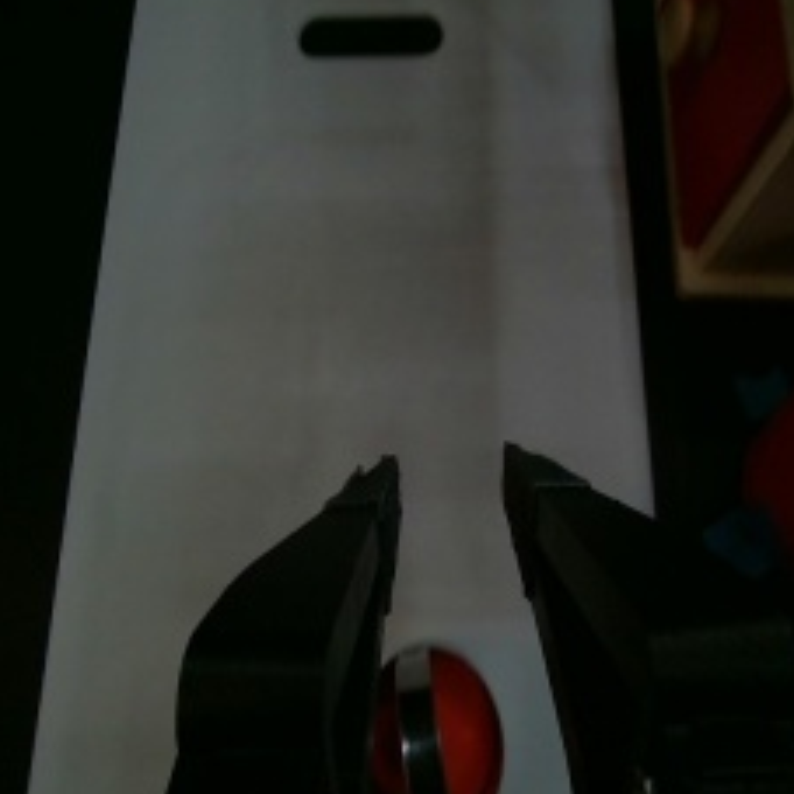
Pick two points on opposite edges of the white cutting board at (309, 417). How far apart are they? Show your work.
Physical size ~ 27.5 cm
Edge pixels: (84, 387), (646, 463)
Apparent size = sqrt((646 - 84)**2 + (463 - 387)**2) = 567 px
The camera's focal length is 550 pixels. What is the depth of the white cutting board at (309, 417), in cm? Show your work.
Depth = focal length * physical size / apparent size = 550 * 27.5 / 567 = 26.7 cm
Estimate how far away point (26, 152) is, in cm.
30.3
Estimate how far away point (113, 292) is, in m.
0.28
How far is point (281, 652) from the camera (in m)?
0.07
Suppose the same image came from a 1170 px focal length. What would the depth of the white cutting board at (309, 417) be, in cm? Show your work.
Depth = focal length * physical size / apparent size = 1170 * 27.5 / 567 = 56.7 cm
